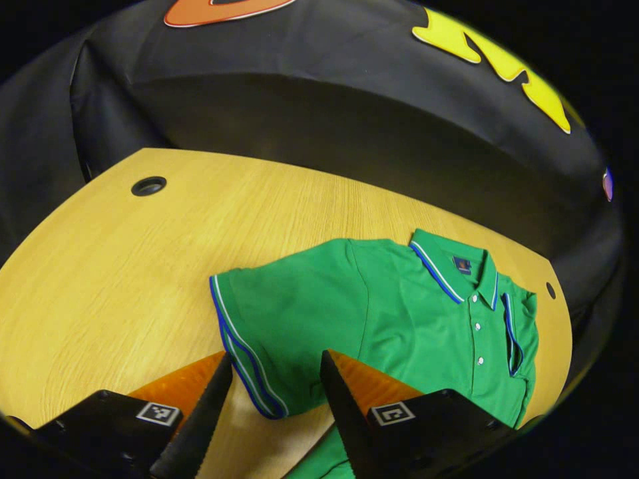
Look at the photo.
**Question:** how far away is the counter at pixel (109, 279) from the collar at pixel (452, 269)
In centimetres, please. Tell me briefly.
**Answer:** Around 38.4 centimetres.

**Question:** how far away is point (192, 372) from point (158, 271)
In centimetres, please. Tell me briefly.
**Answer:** Around 11.9 centimetres.

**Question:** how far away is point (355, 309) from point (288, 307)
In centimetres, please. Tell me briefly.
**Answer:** Around 5.7 centimetres.

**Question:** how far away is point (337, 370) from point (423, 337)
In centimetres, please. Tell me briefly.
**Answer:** Around 10.8 centimetres.

